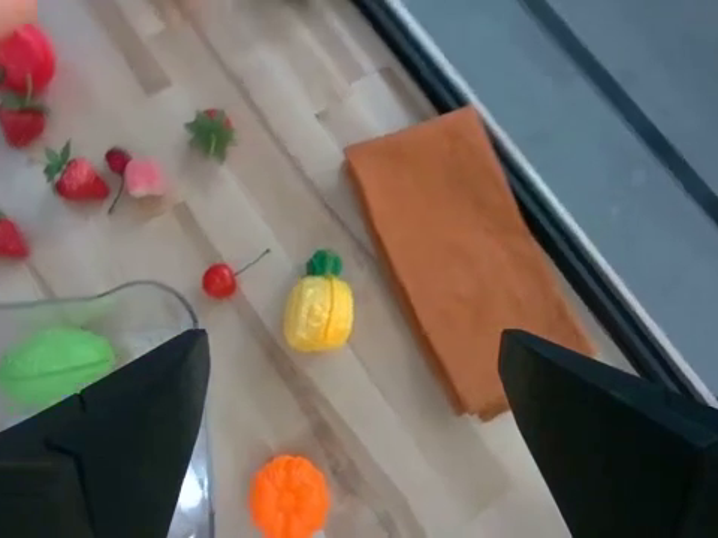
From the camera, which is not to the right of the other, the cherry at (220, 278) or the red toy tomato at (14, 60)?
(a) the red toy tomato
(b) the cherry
a
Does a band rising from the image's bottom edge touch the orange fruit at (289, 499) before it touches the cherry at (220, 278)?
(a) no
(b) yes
b
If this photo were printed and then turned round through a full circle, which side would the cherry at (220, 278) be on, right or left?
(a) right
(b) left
b
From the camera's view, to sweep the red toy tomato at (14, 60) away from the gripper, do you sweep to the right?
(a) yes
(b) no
b
